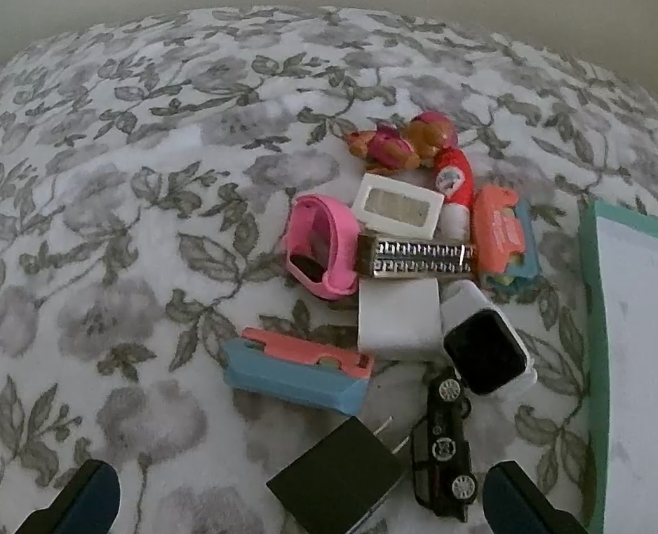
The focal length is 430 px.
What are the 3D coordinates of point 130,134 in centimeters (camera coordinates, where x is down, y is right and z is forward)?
(-12.8, -17.8, 35.5)

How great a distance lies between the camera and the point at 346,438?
17.8 centimetres

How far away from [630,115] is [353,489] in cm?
47.1

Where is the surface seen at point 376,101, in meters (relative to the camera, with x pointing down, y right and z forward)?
(-0.144, 0.042, 0.353)

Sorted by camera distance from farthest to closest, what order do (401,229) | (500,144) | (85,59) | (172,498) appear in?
(85,59) > (500,144) > (401,229) > (172,498)

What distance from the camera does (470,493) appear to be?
0.512 feet

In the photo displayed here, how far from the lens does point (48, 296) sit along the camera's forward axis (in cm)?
25.6

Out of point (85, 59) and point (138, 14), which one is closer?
point (85, 59)

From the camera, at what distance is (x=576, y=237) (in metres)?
0.273

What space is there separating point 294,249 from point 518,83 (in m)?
0.312

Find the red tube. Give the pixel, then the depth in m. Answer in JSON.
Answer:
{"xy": [454, 176], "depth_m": 0.275}

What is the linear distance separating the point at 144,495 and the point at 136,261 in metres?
0.152

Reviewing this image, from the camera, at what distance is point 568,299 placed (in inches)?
9.65

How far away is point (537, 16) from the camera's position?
443mm

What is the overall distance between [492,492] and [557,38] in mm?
573

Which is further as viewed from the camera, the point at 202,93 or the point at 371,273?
the point at 202,93

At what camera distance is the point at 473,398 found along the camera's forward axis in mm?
211

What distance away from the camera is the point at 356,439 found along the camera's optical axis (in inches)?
7.00
